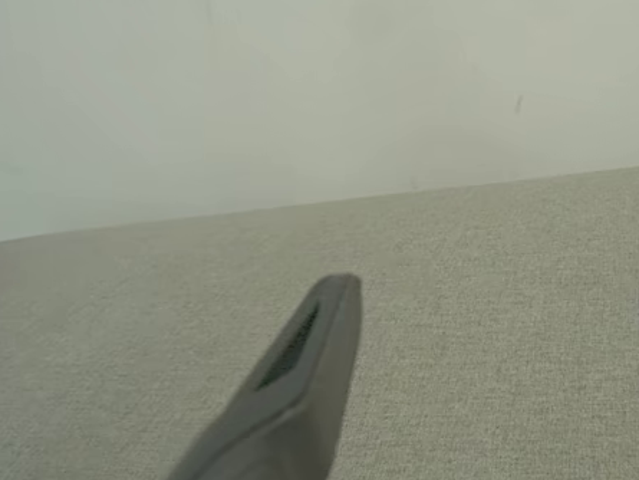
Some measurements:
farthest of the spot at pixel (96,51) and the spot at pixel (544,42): spot at pixel (96,51)
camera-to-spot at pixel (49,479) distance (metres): 0.333
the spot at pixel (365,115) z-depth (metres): 0.682
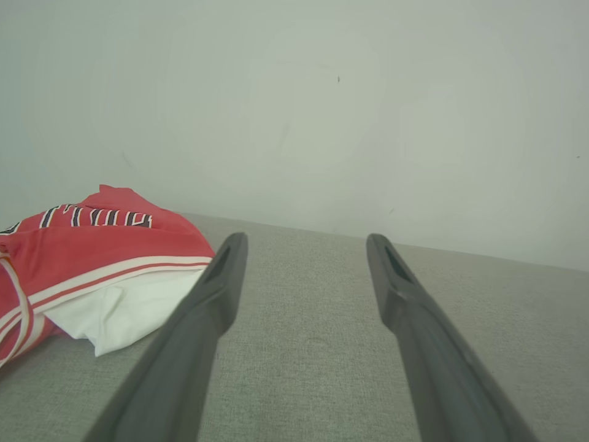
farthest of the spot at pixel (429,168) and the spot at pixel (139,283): spot at pixel (429,168)
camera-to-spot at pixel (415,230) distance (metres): 0.691
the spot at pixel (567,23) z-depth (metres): 0.542
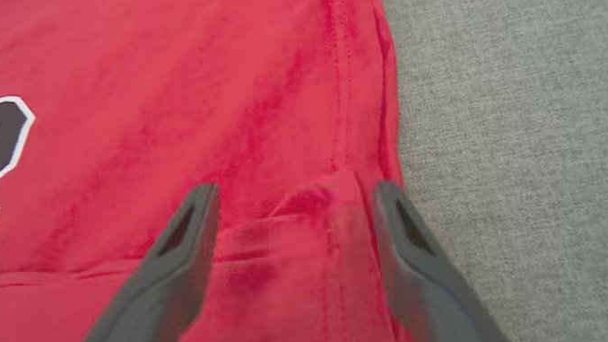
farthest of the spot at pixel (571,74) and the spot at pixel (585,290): spot at pixel (571,74)
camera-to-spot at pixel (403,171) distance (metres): 0.136
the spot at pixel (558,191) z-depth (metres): 0.122
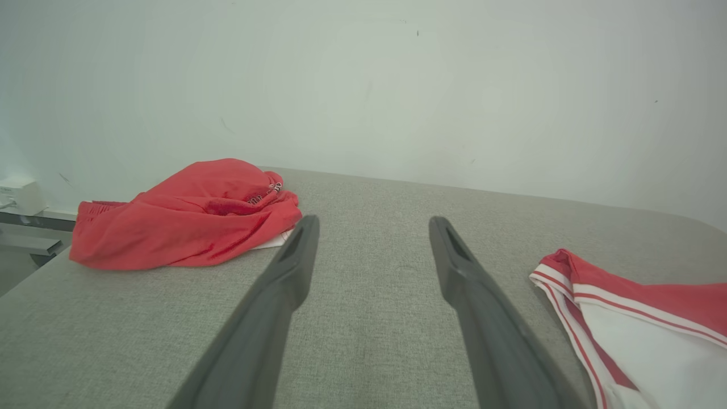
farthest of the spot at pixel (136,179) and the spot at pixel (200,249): spot at pixel (136,179)
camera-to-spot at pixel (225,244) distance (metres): 0.263
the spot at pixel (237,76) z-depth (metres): 0.569
